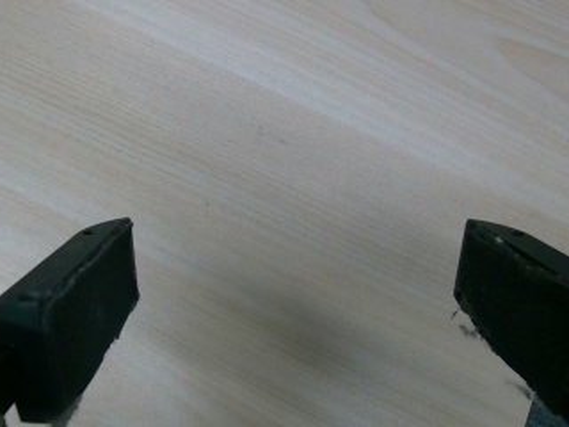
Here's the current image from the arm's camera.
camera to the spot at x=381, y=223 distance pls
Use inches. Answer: 6.0 in from the camera.
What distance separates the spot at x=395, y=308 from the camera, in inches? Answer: The camera is 5.8 in from the spot at x=395, y=308.
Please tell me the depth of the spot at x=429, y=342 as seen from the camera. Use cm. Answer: About 14.7 cm.
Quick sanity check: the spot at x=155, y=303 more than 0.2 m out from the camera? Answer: no
